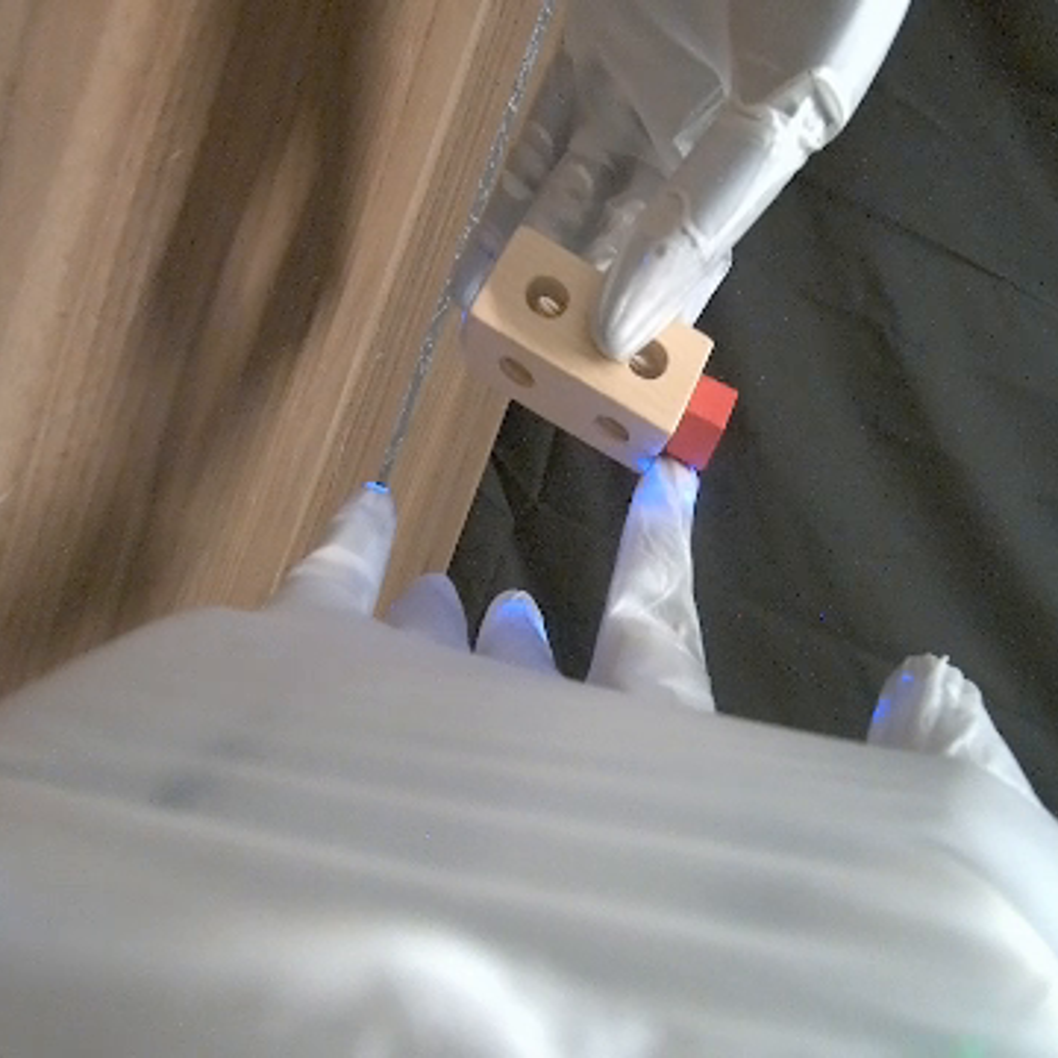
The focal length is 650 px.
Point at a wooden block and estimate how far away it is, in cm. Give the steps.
Pixel: (615, 401)
Edges: (483, 289), (683, 413)
Size in pixels = √((683 - 483)² + (413 - 289)²) = 235 px
Real size ≈ 6.2 cm
Distance = focal length × real size / size in pixels = 650 × 6.2 / 235 = 17.1 cm
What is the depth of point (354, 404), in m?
0.344
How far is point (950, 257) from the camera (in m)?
0.655
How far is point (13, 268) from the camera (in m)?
0.156
